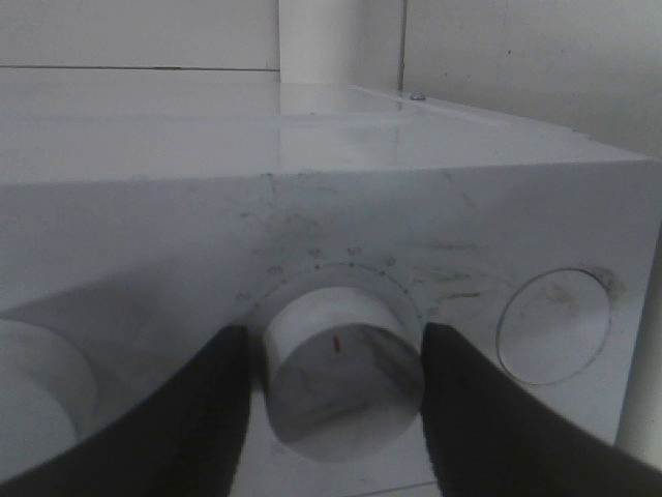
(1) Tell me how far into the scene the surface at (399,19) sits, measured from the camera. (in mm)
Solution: 376 mm
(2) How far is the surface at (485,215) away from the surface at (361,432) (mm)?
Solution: 59 mm
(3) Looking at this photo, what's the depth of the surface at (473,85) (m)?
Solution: 0.28 m
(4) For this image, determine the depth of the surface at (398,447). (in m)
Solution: 0.15 m
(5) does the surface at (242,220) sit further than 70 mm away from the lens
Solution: yes
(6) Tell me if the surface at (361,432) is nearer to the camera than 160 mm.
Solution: yes
